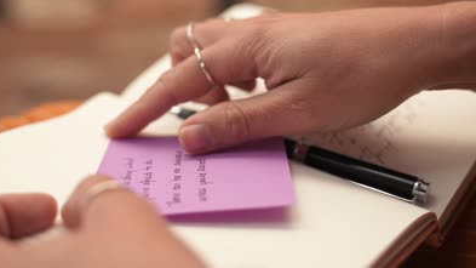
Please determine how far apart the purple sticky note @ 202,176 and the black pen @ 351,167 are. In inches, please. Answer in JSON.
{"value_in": 2.2}

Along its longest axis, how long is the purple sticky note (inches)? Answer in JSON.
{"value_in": 2.7}

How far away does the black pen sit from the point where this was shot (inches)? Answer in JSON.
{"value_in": 13.2}

